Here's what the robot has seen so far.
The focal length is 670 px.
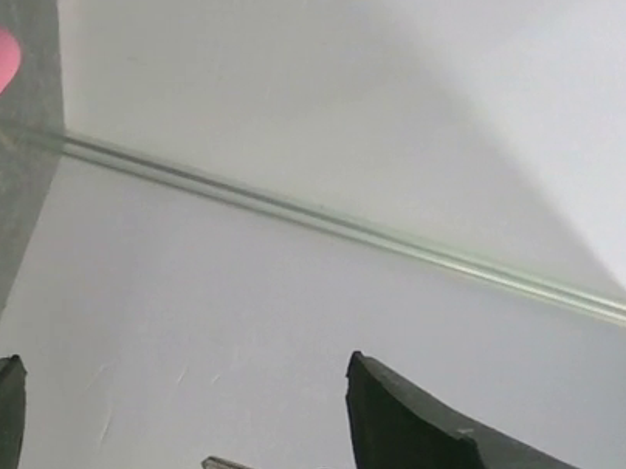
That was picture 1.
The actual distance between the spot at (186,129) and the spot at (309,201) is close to 0.22m.
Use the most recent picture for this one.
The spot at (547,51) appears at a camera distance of 0.67m.
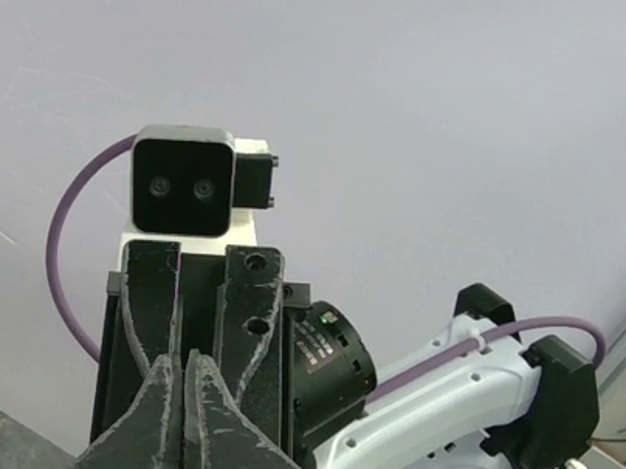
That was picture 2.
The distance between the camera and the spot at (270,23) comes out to 0.72m.
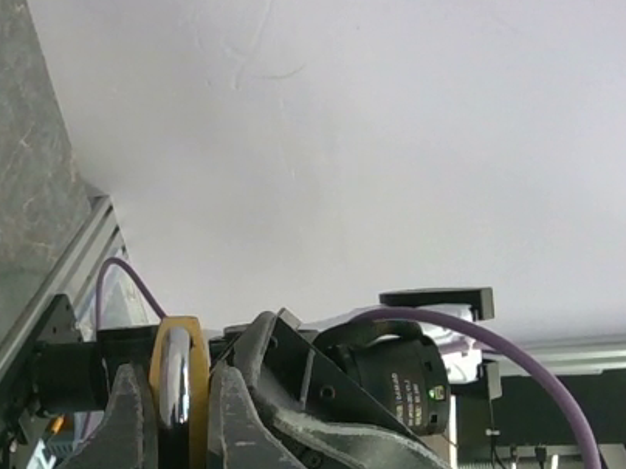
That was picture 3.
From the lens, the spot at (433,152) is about 0.80m away.
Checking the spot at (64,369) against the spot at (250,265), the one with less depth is the spot at (64,369).
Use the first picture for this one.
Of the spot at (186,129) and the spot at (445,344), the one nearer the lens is the spot at (186,129).
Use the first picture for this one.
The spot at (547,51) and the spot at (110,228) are 0.57m apart.
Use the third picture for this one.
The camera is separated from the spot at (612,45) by 0.75m.
